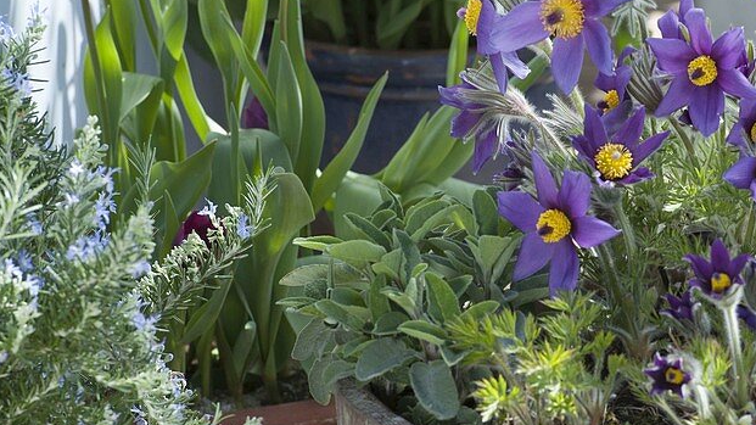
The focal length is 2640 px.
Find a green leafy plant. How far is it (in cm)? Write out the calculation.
Position in the image: (402, 296)
Edge pixels: (306, 365), (504, 224)
Apparent size = sqrt((504 - 306)^2 + (365 - 224)^2) = 243 px
Real size ≈ 13.0 cm
Depth = focal length * real size / apparent size = 2640 * 13.0 / 243 = 141.2 cm
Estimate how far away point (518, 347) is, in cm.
132.8
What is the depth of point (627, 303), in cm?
139.8
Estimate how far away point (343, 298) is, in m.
1.417
